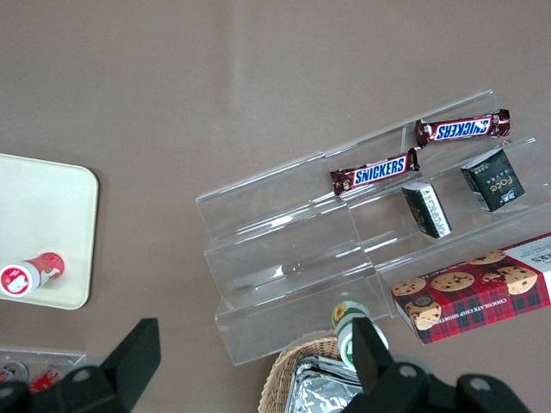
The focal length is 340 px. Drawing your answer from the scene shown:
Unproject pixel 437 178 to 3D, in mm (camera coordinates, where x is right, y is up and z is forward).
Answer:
(262, 43, 572)

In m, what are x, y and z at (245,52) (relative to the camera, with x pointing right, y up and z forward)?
(-0.057, 0.246, 0.558)

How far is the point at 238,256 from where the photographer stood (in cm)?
55.8

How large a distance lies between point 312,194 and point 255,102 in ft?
0.592

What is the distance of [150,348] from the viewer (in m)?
0.130

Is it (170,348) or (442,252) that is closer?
(442,252)

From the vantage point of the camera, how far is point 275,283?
57.9 centimetres

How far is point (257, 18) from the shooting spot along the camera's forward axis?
0.551 metres

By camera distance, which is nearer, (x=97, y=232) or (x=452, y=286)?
(x=452, y=286)

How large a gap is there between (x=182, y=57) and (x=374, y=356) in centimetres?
56.6

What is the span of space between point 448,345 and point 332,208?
35.2 centimetres

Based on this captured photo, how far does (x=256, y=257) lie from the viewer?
0.574 m

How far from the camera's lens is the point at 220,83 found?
0.565 meters

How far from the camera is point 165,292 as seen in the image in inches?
23.91

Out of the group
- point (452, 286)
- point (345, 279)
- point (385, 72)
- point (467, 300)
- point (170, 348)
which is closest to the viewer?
point (467, 300)

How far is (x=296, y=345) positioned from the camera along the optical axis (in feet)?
1.747

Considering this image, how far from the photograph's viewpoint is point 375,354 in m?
0.111

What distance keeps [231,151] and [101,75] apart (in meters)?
0.244

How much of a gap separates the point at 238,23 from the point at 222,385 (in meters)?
0.628

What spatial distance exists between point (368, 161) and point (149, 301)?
17.86 inches

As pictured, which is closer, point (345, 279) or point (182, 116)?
point (345, 279)

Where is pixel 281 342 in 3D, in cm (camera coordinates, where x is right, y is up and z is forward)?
(0.2, -20.8, 51.2)

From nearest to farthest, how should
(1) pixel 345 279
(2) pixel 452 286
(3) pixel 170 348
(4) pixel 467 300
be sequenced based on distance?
1. (4) pixel 467 300
2. (2) pixel 452 286
3. (1) pixel 345 279
4. (3) pixel 170 348
